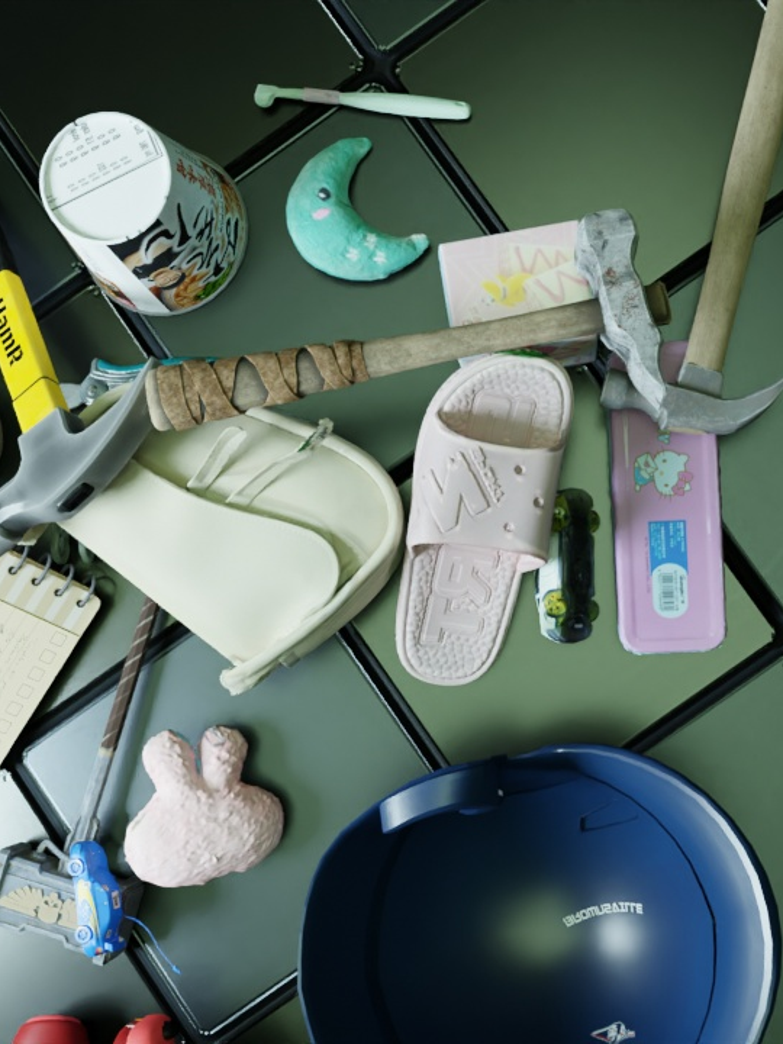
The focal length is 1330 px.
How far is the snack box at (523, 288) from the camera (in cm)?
89.1
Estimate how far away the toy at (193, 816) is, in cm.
90.1
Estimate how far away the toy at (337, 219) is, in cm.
93.7
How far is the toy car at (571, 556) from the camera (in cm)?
90.4
